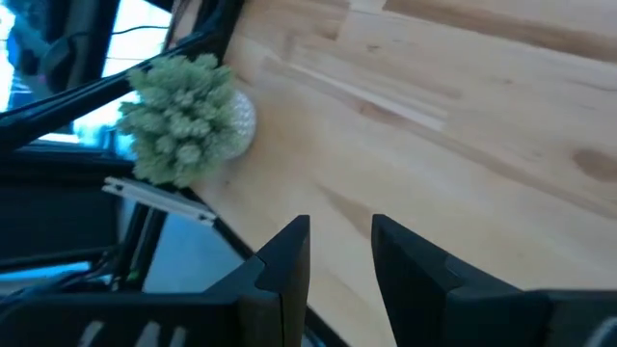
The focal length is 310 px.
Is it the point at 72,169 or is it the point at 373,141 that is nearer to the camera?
the point at 373,141

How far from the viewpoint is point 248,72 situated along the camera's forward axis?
0.430 meters

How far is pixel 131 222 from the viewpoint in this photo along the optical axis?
56.3cm

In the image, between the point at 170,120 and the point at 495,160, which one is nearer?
the point at 495,160

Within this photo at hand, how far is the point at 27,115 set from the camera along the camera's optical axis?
335mm

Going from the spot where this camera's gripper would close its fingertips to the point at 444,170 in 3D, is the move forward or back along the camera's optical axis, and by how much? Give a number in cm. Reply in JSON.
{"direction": "forward", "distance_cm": 16.4}

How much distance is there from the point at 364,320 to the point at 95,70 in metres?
0.730

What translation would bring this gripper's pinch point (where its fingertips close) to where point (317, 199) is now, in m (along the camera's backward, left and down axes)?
(-0.240, 0.007, 0.008)

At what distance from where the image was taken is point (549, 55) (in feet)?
0.770

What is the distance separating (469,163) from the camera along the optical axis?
0.263m

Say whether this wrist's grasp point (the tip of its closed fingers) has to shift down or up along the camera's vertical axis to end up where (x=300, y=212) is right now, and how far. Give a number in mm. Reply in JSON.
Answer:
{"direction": "down", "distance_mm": 25}

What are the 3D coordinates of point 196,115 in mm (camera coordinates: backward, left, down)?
(-326, 124, -62)

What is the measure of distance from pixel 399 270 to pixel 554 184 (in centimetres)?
21.5

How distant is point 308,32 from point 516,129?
9.79 inches

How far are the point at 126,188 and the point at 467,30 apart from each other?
44.6 cm

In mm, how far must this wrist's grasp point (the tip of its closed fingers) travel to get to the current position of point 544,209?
201

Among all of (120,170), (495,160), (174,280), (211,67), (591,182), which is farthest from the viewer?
(174,280)

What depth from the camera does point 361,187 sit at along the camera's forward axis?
1.047 feet

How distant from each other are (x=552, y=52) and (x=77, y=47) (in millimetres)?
807

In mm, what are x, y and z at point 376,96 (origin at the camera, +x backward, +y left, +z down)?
(-316, -62, -79)

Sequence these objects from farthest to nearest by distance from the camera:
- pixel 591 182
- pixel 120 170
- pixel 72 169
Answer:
pixel 120 170 > pixel 72 169 > pixel 591 182

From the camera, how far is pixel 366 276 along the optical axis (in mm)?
309

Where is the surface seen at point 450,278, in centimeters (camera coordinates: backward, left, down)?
(-6.4, -2.8, 2.1)

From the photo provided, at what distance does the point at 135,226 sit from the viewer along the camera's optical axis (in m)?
0.553

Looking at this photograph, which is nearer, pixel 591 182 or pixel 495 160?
pixel 591 182

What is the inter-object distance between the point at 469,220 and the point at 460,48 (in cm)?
14.9

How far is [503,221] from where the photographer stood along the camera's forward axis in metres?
0.245
